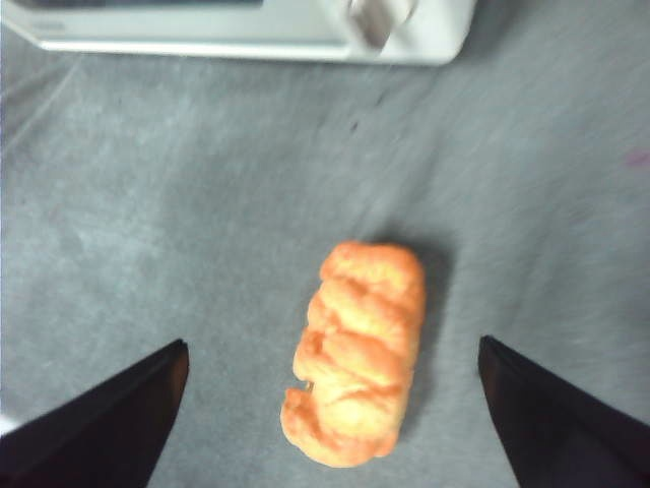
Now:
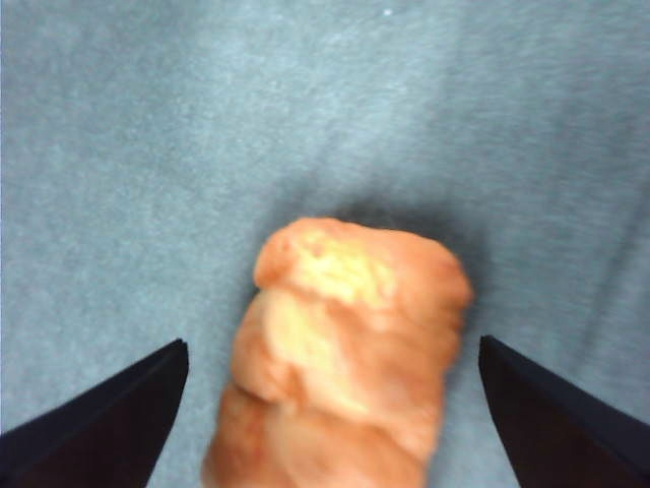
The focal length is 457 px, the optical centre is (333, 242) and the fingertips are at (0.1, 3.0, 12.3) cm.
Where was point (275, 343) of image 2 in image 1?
[325, 299]
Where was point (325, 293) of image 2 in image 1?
[349, 276]
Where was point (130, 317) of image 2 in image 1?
[265, 307]
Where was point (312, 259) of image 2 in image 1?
[344, 261]
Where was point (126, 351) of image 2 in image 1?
[262, 325]
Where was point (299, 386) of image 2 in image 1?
[336, 319]
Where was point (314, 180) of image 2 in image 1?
[357, 228]
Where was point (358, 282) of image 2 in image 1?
[364, 270]
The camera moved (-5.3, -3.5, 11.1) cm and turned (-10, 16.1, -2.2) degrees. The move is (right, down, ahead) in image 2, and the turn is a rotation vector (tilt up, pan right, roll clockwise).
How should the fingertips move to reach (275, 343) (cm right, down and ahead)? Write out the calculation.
Same point in image 1: (325, 299)
Lens distortion: small
With the camera's turn undone = (325, 299) rotated by (10, -16.1, 2.2) degrees = (192, 216)
Disparity in y = 216 - 343 = -127 px
Pixels from centre = 216 - 242 = -26 px
Depth = (focal length * move down - pixels from centre * move ahead) / disparity = (457 * (-3.5) - (-26) * 11.1) / (-127) = (-1599.5 - (-288.6)) / (-127) = -1310.9 / (-127) = 10.3 cm
Right of the camera = (x - centre x) * depth / focal length = (275 - 333) * 10.3 / 457 = -1.3 cm
Down from the camera = (y - centre y) * depth / focal length = (343 - 242) * 10.3 / 457 = 2.3 cm
From the fingertips = (right, down, depth) - fingertips = (-1.3, 2.3, 10.3) - (0.1, 3.0, 12.3) = (-1.4, -0.7, -2.0) cm
Between the fingers? maybe
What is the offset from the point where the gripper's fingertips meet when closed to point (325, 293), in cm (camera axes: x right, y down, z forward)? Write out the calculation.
Same point in image 1: (349, 276)
Lens distortion: small
With the camera's turn undone = (349, 276) rotated by (10, -16.1, 2.2) degrees = (218, 193)
Disparity in x = 218 - 325 = -107 px
Pixels from centre = 218 - 333 = -115 px
Depth = (focal length * move right - pixels from centre * move ahead) / disparity = (457 * (-5.3) - (-115) * 11.1) / (-107) = (-2422.1 - (-1276.5)) / (-107) = -1145.6 / (-107) = 10.7 cm
Right of the camera = (x - centre x) * depth / focal length = (325 - 333) * 10.7 / 457 = -0.2 cm
Down from the camera = (y - centre y) * depth / focal length = (293 - 242) * 10.7 / 457 = 1.2 cm
From the fingertips = (right, down, depth) - fingertips = (-0.2, 1.2, 10.7) - (0.1, 3.0, 12.3) = (-0.3, -1.8, -1.6) cm
Between the fingers? no
